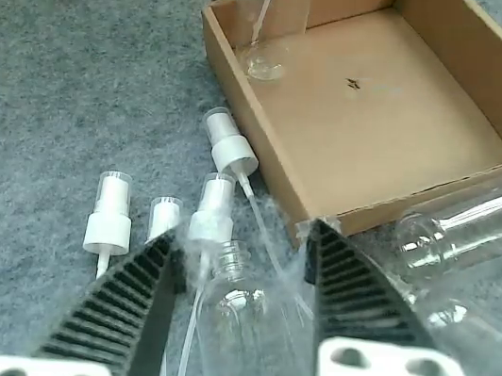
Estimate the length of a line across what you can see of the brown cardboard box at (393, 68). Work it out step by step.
True span: about 15.8 cm
Opposite edges: (245, 135), (496, 23)
Apparent span = sqrt((496 - 245)^2 + (135 - 23)^2) = 275 px
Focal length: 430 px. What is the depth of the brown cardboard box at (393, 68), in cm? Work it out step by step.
Distance from the camera = focal length * true span / apparent span = 430 * 15.8 / 275 = 24.7 cm
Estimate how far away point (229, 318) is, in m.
0.204
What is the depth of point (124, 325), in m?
0.093
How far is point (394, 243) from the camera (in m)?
0.224
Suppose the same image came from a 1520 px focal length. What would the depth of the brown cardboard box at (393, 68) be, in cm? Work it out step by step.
Distance from the camera = focal length * true span / apparent span = 1520 * 15.8 / 275 = 87.3 cm
